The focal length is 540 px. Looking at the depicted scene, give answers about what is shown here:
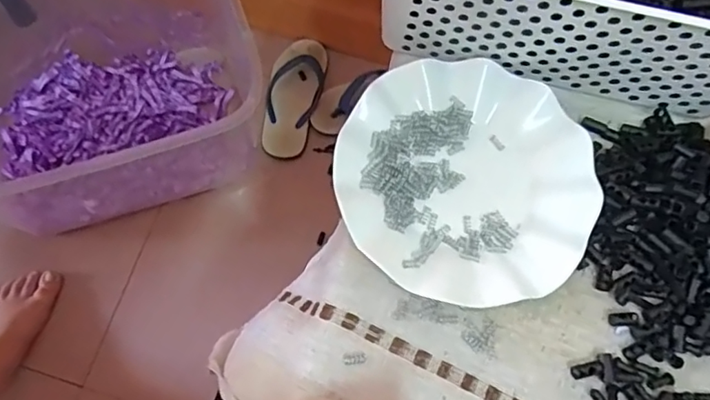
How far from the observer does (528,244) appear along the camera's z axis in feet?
1.269

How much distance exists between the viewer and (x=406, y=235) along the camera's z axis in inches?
15.11

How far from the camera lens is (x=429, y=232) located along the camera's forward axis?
0.390 meters

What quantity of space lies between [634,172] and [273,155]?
626 mm

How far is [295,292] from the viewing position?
0.428m

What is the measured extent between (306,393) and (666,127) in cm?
32.9

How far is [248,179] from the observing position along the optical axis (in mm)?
916

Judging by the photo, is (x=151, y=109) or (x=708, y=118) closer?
(x=708, y=118)

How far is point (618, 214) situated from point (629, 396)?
0.403 feet

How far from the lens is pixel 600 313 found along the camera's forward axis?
0.383 meters

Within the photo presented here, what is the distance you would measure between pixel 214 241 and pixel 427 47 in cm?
59.0

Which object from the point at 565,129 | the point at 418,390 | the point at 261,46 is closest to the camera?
the point at 418,390

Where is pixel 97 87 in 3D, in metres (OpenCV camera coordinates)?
(-0.426, -0.186, 0.886)

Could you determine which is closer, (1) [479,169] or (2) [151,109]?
(1) [479,169]

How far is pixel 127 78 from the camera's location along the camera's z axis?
90.8 cm

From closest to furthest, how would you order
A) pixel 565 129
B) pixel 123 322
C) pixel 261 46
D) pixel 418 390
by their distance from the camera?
pixel 418 390 < pixel 565 129 < pixel 123 322 < pixel 261 46

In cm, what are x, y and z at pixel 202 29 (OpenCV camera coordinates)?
(-27.8, -31.1, 98.4)

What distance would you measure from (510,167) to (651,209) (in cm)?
9.9

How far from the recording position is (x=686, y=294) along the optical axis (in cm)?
37.9

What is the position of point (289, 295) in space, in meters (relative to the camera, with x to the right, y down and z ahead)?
(-0.053, 0.076, 0.431)

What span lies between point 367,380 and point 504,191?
168 mm

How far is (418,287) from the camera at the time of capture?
362 millimetres

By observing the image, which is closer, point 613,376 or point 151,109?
point 613,376
